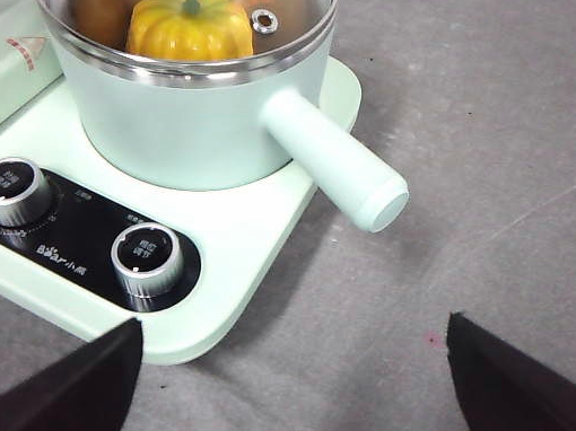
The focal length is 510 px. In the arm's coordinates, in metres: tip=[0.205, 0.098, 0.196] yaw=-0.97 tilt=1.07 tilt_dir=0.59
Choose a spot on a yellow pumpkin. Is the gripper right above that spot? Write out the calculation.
Yellow pumpkin: at (191, 24)
Where the gripper would land: below the image
Offset right in the image ≈ -0.064 m
Offset up in the image ≈ 0.229 m
Image right, in the arm's axes = (cos(yaw), sin(yaw)) = (cos(-0.97), sin(-0.97)) = (0.565, -0.825)
Image up, in the arm's axes = (-sin(yaw), cos(yaw)) = (0.825, 0.565)
Move = offset right * image right + offset up * image up = -0.064 * (0.565, -0.825) + 0.229 * (0.825, 0.565) = (0.153, 0.182) m
Target = tip + move = (0.205, 0.098) + (0.153, 0.182) = (0.358, 0.280) m
Length of the move = sqrt(0.153^2 + 0.182^2) = 0.238 m
Lined up (within 0.02 m)? 0.238 >= 0.02, so no
